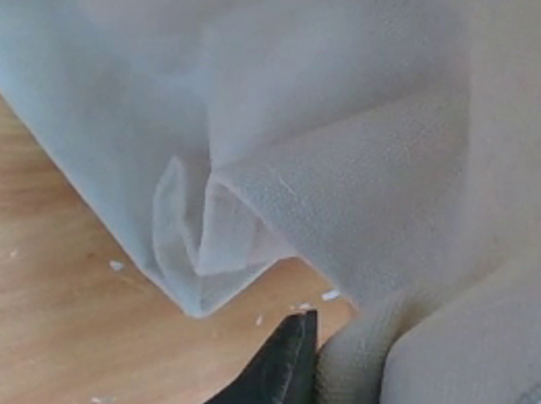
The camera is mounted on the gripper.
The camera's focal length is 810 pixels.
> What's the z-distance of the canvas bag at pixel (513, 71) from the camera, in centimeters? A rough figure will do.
11 cm
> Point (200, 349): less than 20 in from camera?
Yep
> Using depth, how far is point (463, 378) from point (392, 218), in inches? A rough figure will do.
2 in
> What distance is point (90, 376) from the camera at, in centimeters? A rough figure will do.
24 cm
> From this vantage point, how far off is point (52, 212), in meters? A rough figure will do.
0.24 m
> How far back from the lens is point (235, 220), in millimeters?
222 mm
